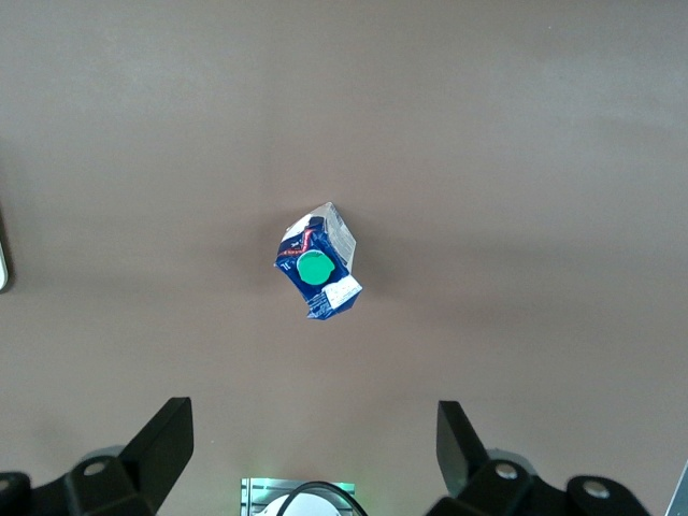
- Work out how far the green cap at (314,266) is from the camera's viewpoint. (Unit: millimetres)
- The green cap at (314,266) sits about 392 mm away.
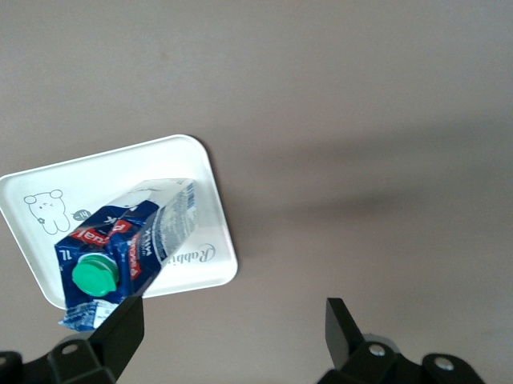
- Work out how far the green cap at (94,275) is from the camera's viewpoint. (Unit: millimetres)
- The green cap at (94,275) sits about 232 mm away.
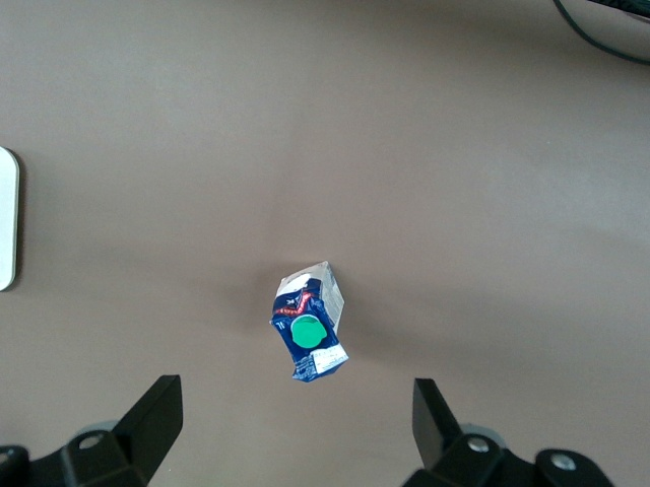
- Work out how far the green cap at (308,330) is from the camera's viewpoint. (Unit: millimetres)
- The green cap at (308,330) sits about 390 mm away.
